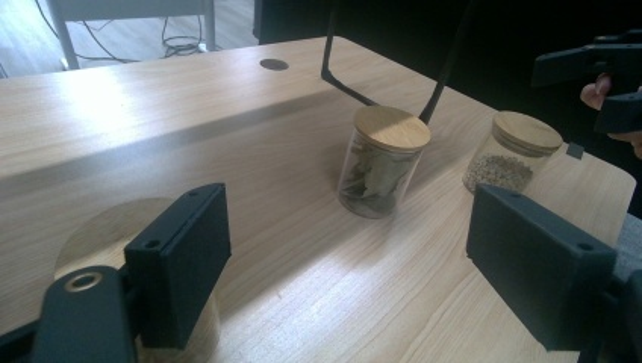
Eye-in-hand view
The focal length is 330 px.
Which side of the round wooden lid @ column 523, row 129 is the inner side, facing the jar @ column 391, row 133, in the image, left or right? Left
If the round wooden lid were nudged away from the picture's centre line, which way would it travel, left or right? Right
